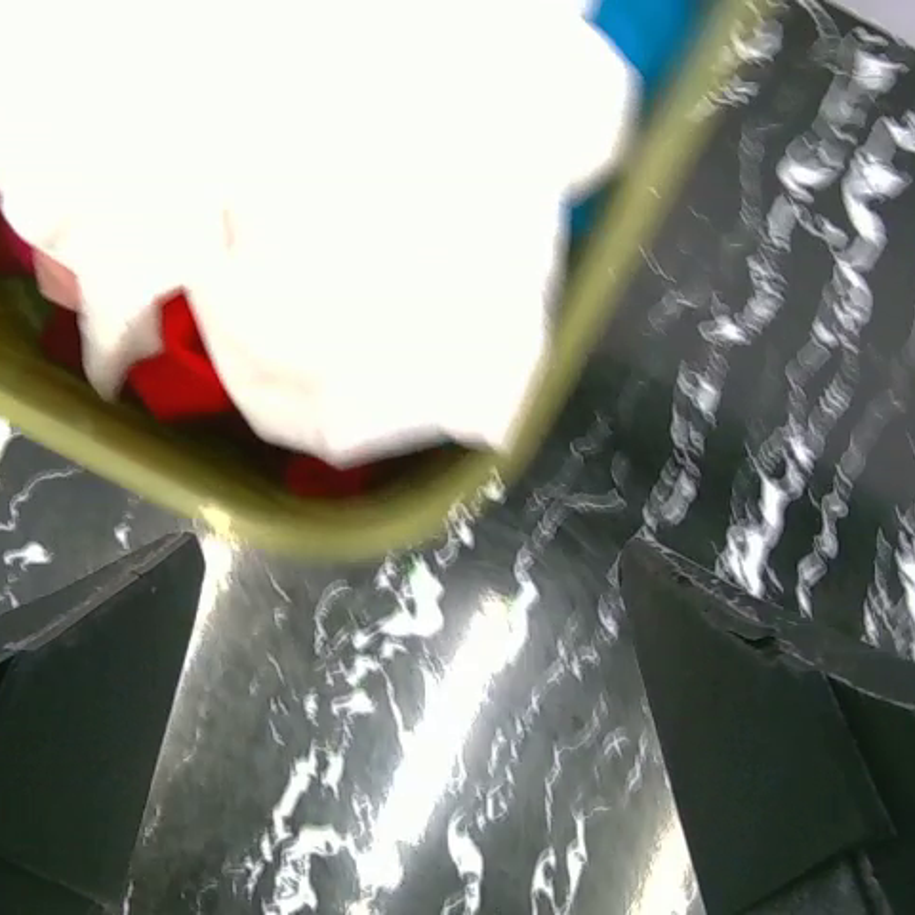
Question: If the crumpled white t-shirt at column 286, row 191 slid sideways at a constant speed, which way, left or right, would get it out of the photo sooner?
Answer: Left

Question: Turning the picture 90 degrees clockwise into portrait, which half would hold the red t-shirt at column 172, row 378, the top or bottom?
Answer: Top

